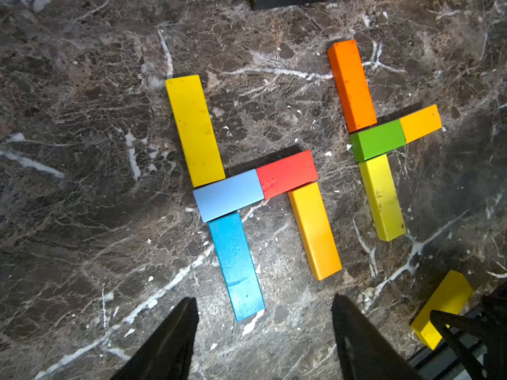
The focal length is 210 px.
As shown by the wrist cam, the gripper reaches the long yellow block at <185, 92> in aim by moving up.
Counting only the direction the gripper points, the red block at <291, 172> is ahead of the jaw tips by 13 cm.
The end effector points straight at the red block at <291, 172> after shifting 3 cm right and 0 cm up.
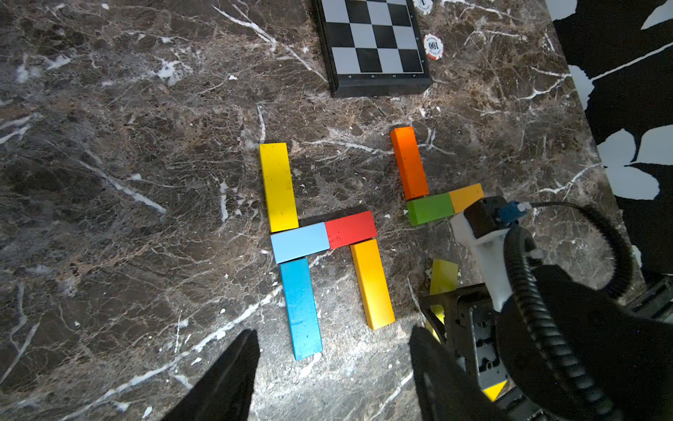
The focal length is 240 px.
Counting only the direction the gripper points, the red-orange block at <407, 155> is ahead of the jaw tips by 24 cm.
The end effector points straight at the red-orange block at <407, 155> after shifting 10 cm right and 0 cm up.
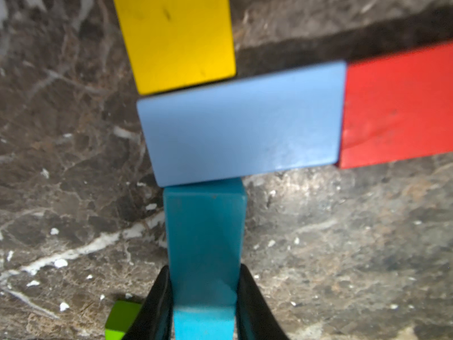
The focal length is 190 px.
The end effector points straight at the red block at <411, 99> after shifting 6 cm right and 8 cm up.
